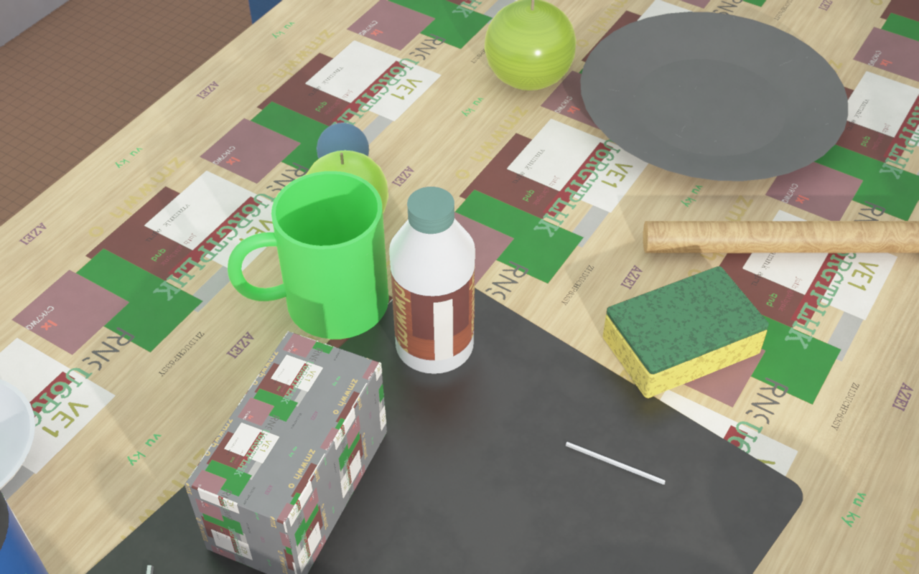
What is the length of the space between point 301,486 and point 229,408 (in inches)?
6.00

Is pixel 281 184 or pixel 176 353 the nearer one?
pixel 176 353

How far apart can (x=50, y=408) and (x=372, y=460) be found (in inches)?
9.02

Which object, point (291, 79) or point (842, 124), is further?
point (291, 79)

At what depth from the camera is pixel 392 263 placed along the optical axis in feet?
2.45

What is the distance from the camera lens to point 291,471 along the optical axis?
662 millimetres

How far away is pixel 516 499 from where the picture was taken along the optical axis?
0.74 m

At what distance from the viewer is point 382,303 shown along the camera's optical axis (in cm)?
83.2

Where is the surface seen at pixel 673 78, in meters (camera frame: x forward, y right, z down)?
(1.020, 0.191, -0.187)

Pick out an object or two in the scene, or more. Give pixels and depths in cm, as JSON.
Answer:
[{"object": "box", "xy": [289, 456], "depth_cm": 66.9}]

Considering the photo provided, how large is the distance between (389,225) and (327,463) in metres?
0.28

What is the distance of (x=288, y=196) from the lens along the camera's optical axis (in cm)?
79.9

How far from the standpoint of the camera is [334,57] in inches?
41.20

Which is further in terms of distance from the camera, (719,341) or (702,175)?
(702,175)

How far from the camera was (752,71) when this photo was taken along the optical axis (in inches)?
40.42

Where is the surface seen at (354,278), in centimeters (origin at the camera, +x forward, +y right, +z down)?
(78.4, -7.3, -0.6)

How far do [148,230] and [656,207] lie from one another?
406mm

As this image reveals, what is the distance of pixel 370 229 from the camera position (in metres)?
0.77
